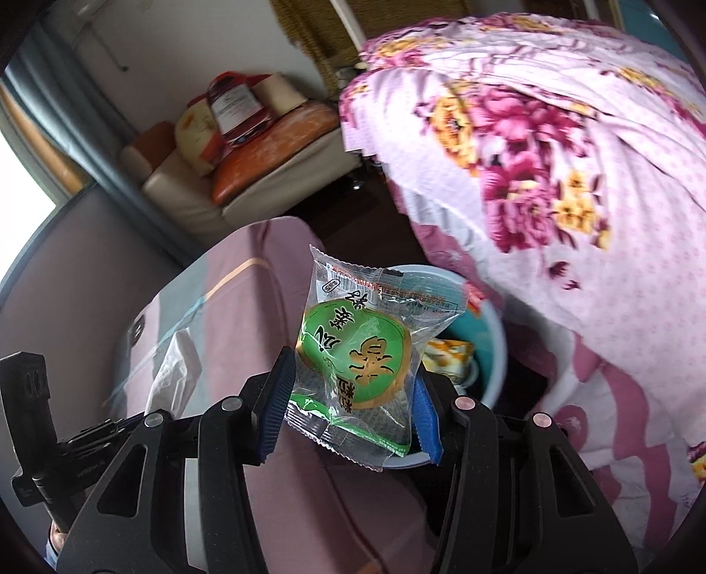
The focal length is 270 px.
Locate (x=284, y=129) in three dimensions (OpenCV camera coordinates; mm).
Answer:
(-287, -689, 1038)

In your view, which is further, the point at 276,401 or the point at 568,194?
the point at 568,194

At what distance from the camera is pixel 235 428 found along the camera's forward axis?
0.065m

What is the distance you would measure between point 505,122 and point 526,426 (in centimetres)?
28.0

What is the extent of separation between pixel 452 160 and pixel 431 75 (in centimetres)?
19.7

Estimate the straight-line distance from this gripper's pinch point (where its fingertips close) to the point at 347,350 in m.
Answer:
0.027

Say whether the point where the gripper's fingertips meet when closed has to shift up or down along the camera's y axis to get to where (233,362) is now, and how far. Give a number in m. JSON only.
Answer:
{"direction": "down", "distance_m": 0.054}

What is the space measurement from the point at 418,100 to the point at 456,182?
143 millimetres

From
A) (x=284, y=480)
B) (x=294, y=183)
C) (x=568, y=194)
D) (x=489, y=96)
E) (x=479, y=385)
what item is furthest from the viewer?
(x=294, y=183)

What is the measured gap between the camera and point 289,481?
0.186 meters

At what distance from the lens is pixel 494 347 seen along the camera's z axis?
0.232 meters

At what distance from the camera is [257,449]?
61 millimetres

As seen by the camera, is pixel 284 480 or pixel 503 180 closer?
pixel 284 480

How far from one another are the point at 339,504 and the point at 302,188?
1.133m

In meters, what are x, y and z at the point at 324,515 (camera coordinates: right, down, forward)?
(-0.020, 0.192, 0.164)

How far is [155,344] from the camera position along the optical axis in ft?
1.325

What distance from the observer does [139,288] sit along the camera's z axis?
858 mm

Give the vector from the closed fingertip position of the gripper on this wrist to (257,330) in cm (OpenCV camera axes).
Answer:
(-10.8, 1.6, 17.3)

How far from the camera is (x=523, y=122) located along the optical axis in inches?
7.54

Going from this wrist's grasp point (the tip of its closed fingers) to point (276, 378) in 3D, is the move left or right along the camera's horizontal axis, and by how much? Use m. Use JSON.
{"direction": "left", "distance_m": 0.027}

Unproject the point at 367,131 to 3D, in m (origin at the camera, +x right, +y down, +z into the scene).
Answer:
(0.041, -0.334, 0.523)

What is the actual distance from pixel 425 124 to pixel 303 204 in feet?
3.726

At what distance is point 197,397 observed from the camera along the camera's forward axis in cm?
28.4

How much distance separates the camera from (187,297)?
1.399ft

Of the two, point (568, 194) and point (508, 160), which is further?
point (508, 160)

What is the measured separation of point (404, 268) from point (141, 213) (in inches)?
43.86

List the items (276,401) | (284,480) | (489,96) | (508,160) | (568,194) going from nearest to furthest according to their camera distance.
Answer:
(276,401) → (568,194) → (284,480) → (508,160) → (489,96)
